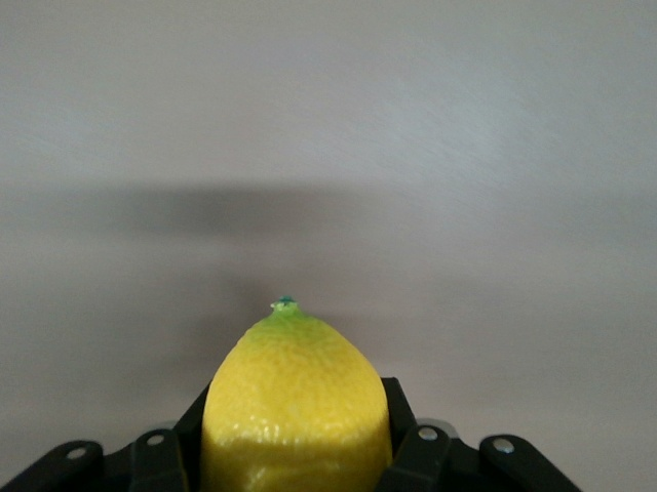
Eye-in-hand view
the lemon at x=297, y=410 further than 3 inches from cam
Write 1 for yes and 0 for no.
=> 1
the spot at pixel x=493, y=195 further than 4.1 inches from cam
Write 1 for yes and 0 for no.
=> 1
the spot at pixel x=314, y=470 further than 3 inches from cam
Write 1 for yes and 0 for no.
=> 1
